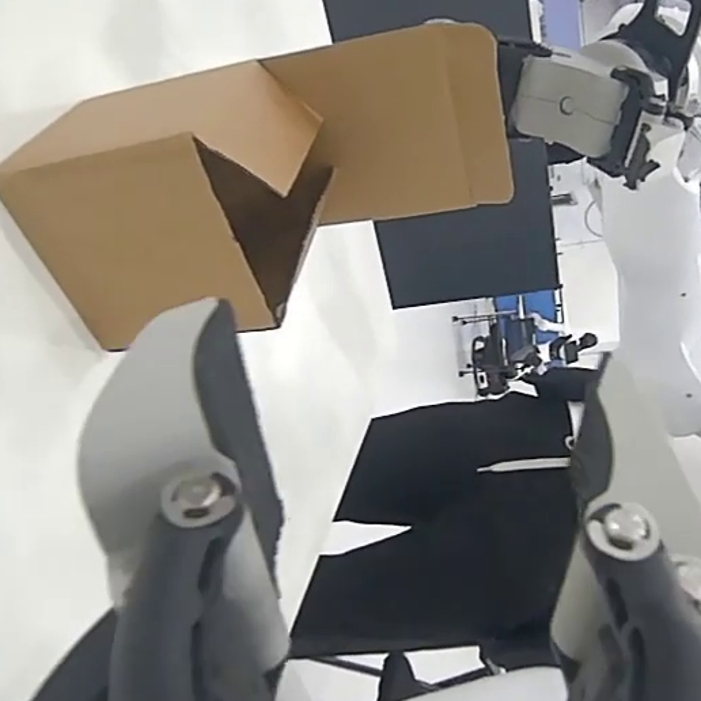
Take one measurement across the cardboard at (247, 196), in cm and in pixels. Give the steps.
Physical size ~ 19.1 cm
Edge pixels: (31, 246), (504, 138)
Size in pixels = sqrt((504 - 31)**2 + (246 - 138)**2) = 485 px
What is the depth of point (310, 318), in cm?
53.0
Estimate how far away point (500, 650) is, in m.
0.897
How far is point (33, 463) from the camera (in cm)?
23.2
